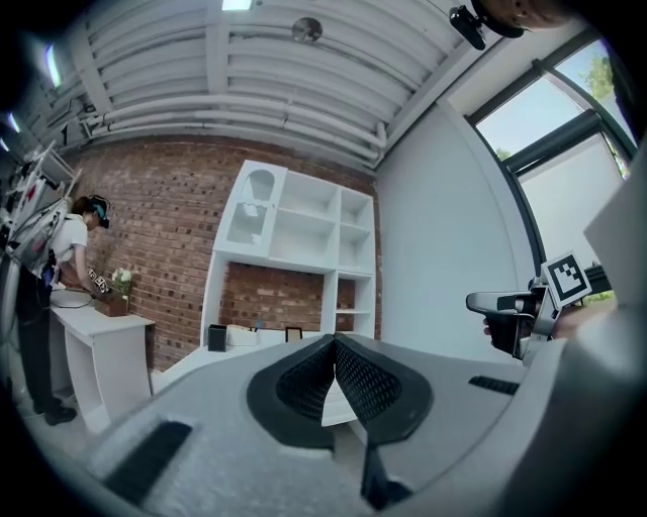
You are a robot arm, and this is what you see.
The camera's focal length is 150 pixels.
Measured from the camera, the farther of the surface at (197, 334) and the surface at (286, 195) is the surface at (286, 195).
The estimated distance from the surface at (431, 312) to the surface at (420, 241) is 0.519 metres.
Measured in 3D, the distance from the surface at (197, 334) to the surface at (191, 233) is 0.723 metres.
